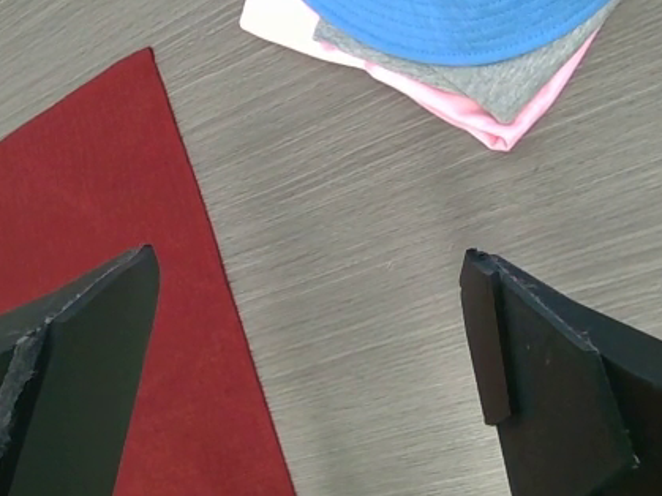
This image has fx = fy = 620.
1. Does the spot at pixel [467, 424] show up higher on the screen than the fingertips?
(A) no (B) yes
A
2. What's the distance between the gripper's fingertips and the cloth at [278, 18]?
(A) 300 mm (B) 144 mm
A
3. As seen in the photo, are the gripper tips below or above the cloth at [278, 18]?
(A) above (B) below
B
